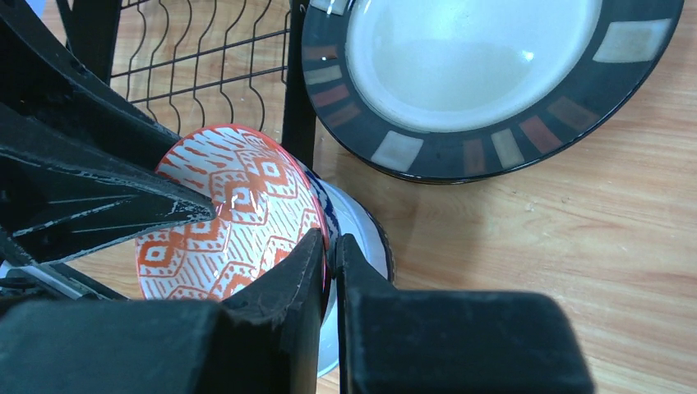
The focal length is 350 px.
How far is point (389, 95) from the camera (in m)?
0.247
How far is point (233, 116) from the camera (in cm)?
33.1
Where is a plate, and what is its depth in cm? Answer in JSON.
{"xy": [460, 86], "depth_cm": 22.8}
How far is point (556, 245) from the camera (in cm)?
23.2
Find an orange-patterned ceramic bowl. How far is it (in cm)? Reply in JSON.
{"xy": [201, 258], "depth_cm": 19.5}
